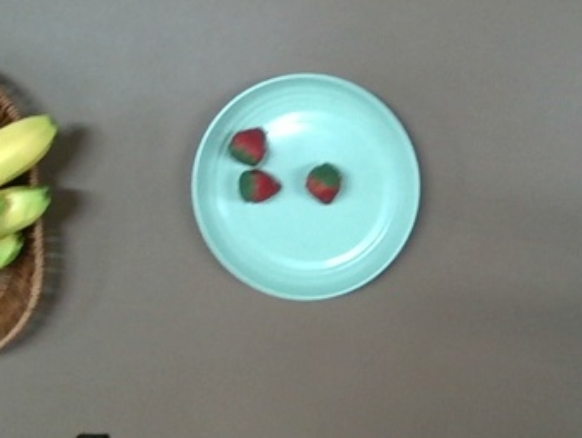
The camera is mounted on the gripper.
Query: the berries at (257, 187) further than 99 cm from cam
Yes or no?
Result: no
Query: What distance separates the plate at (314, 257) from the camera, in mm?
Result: 610 mm
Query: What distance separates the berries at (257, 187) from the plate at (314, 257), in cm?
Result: 8.3 cm
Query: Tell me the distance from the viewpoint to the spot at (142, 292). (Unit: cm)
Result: 64.0 cm
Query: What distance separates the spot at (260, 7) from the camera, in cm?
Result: 59.0 cm
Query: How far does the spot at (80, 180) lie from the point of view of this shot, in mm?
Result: 629 mm
